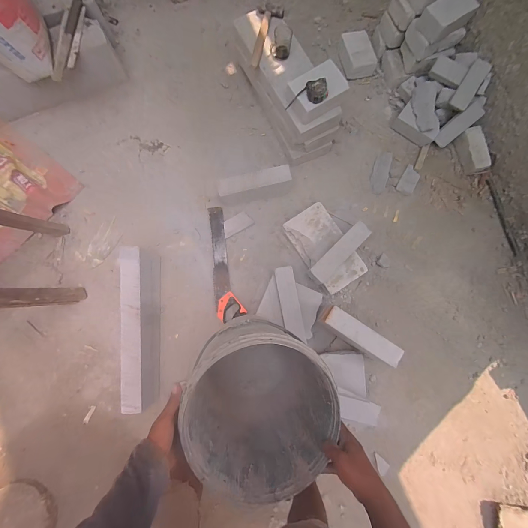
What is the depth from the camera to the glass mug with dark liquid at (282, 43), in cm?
99.3
